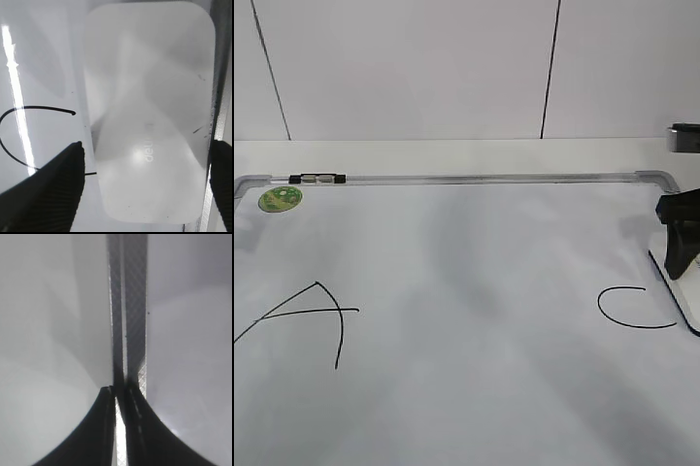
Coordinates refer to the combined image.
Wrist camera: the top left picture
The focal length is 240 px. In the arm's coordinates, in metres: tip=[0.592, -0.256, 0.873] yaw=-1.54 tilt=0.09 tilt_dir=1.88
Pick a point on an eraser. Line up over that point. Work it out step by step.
Eraser: at (150, 107)
Where the gripper would land: (146, 153)
Gap right in the image ≈ 0.002 m
Gap up in the image ≈ 0.027 m
Image right, in the arm's axes = (cos(yaw), sin(yaw)) = (cos(-1.54), sin(-1.54)) = (0.031, -1.000)
Image up, in the arm's axes = (-sin(yaw), cos(yaw)) = (1.000, 0.031)
Move = gap right * image right + gap up * image up = 0.002 * (0.031, -1.000) + 0.027 * (1.000, 0.031) = (0.027, -0.001) m
New position = tip + move = (0.592, -0.256) + (0.027, -0.001) = (0.619, -0.257) m
Length of the move = sqrt(0.027^2 + (-0.001)^2) = 0.027 m
Lined up already (within 0.02 m)? 0.027 >= 0.02, so no
